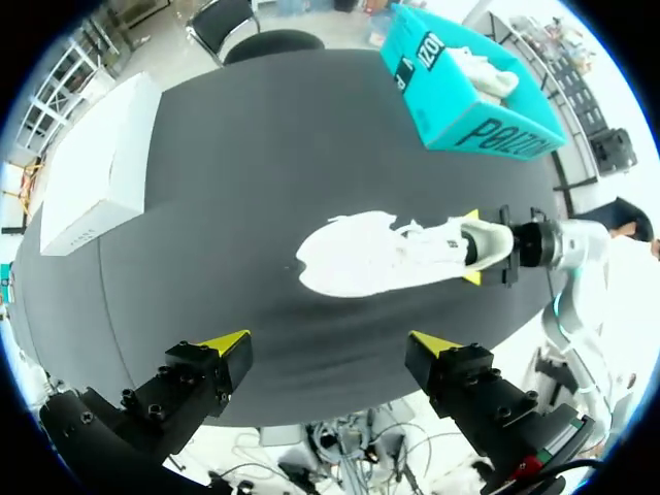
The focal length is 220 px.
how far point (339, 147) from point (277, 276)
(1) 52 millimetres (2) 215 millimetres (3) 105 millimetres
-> 2
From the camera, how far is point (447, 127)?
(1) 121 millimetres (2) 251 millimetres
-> 2
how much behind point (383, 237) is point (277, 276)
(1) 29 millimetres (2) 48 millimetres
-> 2
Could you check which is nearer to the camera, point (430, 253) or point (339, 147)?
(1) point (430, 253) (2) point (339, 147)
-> 1
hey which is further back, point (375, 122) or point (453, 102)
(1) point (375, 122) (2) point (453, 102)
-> 1
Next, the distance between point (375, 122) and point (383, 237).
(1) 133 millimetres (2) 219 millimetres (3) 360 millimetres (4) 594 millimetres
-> 2
